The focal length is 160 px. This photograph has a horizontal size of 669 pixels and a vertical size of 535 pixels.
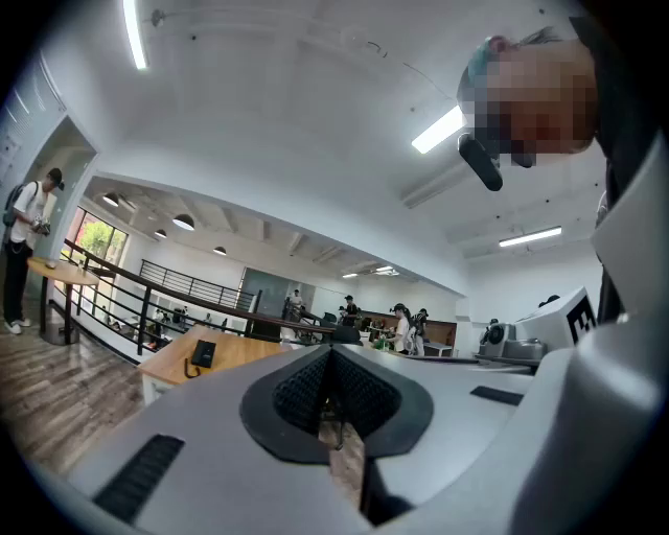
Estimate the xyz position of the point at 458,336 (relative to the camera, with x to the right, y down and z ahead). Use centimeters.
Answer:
(318.4, 177.3, 317.0)

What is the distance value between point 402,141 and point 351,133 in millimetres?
727

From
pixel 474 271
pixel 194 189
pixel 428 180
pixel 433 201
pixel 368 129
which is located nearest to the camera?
pixel 194 189

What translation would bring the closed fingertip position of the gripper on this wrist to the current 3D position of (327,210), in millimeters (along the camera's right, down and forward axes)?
(-67, -812, 1940)

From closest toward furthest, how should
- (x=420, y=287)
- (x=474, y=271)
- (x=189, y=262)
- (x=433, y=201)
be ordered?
1. (x=433, y=201)
2. (x=474, y=271)
3. (x=420, y=287)
4. (x=189, y=262)

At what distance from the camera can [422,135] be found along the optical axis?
1.009 metres

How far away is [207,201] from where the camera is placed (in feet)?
5.139

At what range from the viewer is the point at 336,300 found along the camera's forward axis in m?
6.722

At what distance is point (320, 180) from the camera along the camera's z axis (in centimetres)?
210.0

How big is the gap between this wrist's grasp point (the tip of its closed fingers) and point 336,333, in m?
1.786

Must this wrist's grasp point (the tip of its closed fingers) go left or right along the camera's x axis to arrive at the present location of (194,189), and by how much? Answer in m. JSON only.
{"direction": "left", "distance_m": 1.623}

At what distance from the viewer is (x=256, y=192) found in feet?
5.592

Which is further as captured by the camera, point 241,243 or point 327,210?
point 241,243

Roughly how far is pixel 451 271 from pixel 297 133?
13.001ft

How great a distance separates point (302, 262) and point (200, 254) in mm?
4675

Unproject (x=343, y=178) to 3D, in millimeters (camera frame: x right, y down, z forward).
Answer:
(175, -1383, 2262)

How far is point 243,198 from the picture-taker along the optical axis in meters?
1.627

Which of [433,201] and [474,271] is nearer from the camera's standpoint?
[433,201]

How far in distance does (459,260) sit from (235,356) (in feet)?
14.748

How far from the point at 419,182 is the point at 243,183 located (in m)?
2.654

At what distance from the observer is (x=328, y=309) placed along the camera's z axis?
21.782ft

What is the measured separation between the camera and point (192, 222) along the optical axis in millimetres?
2704

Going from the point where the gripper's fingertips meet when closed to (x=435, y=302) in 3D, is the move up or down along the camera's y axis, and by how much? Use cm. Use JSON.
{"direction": "down", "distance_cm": 98.2}

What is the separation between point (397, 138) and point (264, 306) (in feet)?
23.445

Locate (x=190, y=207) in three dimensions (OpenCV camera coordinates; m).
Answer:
(-5.079, -2.146, 4.357)

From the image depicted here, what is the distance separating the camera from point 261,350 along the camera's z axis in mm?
1192

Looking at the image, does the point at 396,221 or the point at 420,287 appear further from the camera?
the point at 420,287
